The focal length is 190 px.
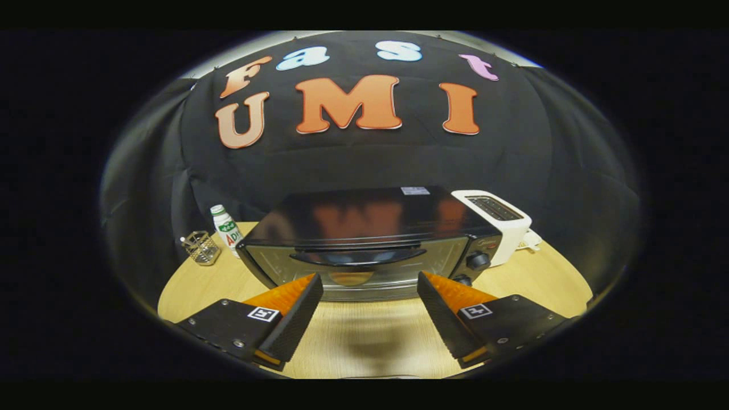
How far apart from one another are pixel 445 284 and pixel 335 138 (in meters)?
0.658

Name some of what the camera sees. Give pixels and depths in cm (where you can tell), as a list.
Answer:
- green cap (217,209): 35.3 cm
- wire mesh cup (200,246)
- black toaster oven (364,228): 23.2 cm
- white slot toaster (500,219): 30.5 cm
- curved dark handle (358,257): 19.4 cm

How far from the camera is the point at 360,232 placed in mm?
225

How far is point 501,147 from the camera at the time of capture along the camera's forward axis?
2.029ft

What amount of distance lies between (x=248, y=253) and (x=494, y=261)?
44.2 centimetres

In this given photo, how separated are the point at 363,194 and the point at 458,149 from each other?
20.58 inches

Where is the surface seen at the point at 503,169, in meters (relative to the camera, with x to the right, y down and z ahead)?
(0.613, -0.227, 0.667)

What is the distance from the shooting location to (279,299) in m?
0.100

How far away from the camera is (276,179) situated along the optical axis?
706 millimetres

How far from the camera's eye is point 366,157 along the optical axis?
26.25 inches

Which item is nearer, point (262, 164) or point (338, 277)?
point (338, 277)

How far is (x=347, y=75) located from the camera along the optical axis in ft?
1.633

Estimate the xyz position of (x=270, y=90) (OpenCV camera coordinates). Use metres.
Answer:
(-0.402, -0.568, 0.505)

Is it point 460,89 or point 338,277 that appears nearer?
point 338,277

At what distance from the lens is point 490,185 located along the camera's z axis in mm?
708

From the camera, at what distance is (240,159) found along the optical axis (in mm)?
652

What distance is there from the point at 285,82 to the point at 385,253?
785 mm

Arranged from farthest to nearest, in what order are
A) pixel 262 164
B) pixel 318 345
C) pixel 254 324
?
1. pixel 262 164
2. pixel 318 345
3. pixel 254 324
